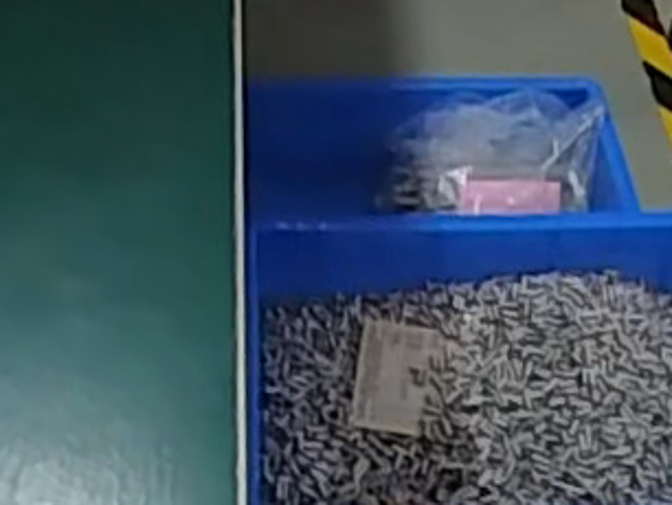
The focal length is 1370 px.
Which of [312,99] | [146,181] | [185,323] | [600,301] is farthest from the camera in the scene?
[312,99]

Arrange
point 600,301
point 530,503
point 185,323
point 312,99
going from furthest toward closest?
point 312,99 > point 600,301 > point 530,503 > point 185,323

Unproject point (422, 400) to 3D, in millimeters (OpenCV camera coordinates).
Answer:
(62, 107, 983)

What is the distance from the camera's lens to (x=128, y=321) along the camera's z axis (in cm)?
26.2

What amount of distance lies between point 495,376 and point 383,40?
2.058 feet

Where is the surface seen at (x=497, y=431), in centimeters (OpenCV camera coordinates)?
(11.4, 12.6, 96.1)

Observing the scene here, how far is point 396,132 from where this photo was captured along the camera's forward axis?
4.231 ft

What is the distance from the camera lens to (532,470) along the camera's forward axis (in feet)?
3.059

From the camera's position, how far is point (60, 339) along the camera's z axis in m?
0.259

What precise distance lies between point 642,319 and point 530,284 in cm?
8.9

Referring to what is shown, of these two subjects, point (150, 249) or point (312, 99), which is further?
point (312, 99)

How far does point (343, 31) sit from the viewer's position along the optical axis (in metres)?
1.496

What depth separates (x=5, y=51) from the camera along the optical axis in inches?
12.44

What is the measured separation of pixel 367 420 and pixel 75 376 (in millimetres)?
728

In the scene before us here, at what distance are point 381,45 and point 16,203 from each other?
1.268 metres

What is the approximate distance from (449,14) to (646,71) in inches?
8.94

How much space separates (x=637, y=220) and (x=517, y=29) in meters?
0.535

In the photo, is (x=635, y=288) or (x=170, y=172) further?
(x=635, y=288)

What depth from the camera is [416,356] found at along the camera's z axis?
1.013 metres

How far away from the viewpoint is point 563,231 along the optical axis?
1041mm

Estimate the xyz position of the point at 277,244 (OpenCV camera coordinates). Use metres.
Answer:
(-0.043, -0.006, 1.029)

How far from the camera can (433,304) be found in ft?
3.427
